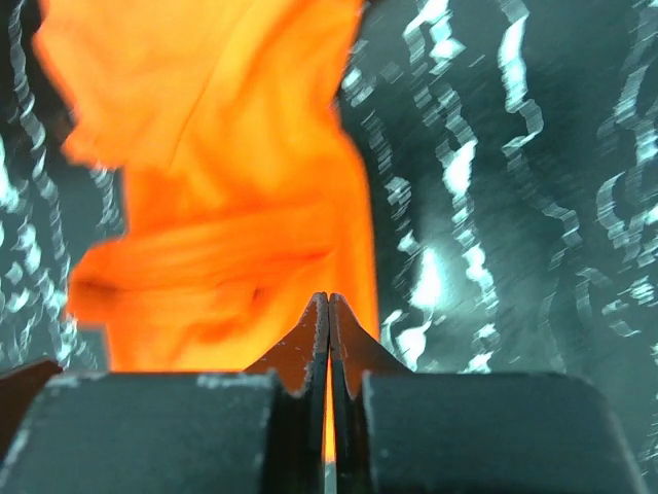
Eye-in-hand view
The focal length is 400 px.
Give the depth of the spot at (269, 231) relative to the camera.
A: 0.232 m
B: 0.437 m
A: 0.232 m
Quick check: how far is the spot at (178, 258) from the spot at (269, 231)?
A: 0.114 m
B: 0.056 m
B: 0.056 m
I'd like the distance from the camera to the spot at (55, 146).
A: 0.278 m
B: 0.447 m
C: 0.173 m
A: 0.278 m
